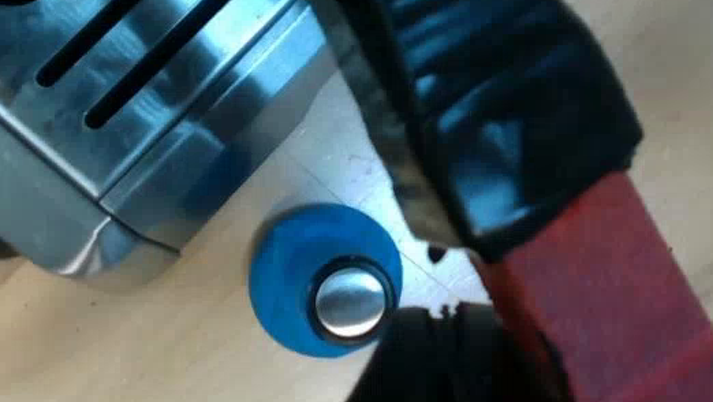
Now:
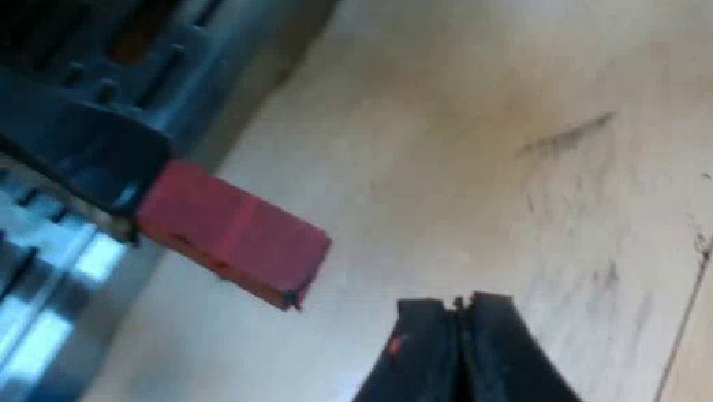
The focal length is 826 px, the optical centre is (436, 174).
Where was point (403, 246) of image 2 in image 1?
[683, 70]
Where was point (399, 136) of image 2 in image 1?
out of view
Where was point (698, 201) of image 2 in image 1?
out of view
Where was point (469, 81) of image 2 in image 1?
out of view
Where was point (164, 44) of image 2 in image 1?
out of view
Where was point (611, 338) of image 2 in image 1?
out of view
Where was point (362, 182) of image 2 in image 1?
out of view
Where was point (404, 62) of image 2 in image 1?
out of view
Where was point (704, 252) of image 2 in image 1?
out of view
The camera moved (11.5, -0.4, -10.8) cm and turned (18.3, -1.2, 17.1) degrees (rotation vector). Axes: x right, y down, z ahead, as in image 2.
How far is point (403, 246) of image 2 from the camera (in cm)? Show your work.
Same point in image 1: (683, 70)
Lens distortion: small
With the camera's turn undone = (683, 70) rotated by (-18.3, 1.2, -17.1) degrees = (699, 261)
Disparity in x = 699 - 403 = 296 px
Pixels from centre = 699 - 436 = 263 px
Depth = (focal length * move right - pixels from centre * move ahead) / disparity = (826 * 11.5 - 263 * (-10.8)) / 296 = (9499 - (-2840.4)) / 296 = 12339.4 / 296 = 41.7 cm
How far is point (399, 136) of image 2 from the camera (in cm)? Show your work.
Same point in image 1: out of view, so can't triangulate
Depth ≈ 44.2 cm
